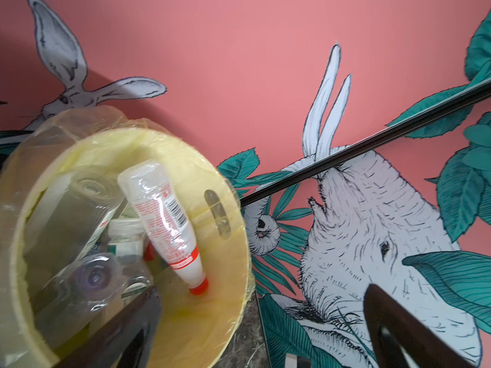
1. up or down in the picture so the gripper points at the thin translucent bag at 93,136
up
2. Given the gripper's current pointing direction, how far ahead of the fingertips is the bottle at 144,182?
157mm
3. How big is the sideways gap from the hand to the bottle at 144,182, and which way?
139mm left
4. Estimate the left/right move needed to align the gripper with the thin translucent bag at 93,136.
159mm left
5. How much further along its pointing direction must the tool tip go to reach the level of the thin translucent bag at 93,136?
129mm
